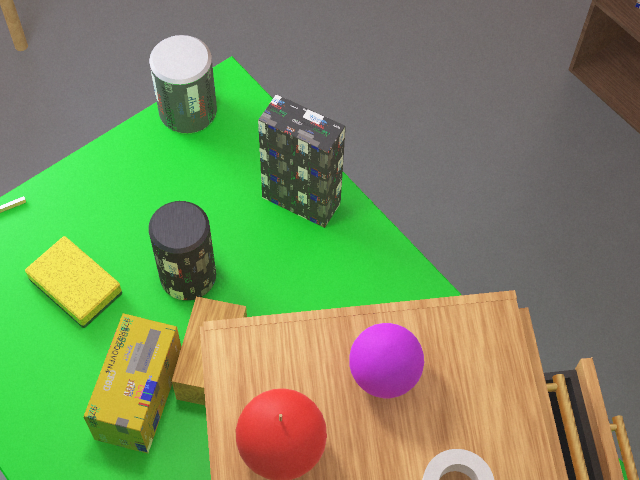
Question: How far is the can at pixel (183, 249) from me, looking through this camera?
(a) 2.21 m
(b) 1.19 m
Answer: (b) 1.19 m

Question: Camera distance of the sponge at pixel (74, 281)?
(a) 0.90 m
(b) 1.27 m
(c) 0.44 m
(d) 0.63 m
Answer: (b) 1.27 m

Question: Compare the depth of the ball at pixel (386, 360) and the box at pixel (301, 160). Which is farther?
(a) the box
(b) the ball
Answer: (a) the box

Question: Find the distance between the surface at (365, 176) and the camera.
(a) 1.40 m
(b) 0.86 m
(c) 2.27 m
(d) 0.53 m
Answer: (c) 2.27 m

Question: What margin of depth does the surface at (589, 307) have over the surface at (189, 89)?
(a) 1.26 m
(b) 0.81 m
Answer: (b) 0.81 m

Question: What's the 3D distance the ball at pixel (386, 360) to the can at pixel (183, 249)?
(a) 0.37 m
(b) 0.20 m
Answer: (a) 0.37 m

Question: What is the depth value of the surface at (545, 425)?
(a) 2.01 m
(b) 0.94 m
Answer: (b) 0.94 m

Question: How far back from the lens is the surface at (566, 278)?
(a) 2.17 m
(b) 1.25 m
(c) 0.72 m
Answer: (a) 2.17 m

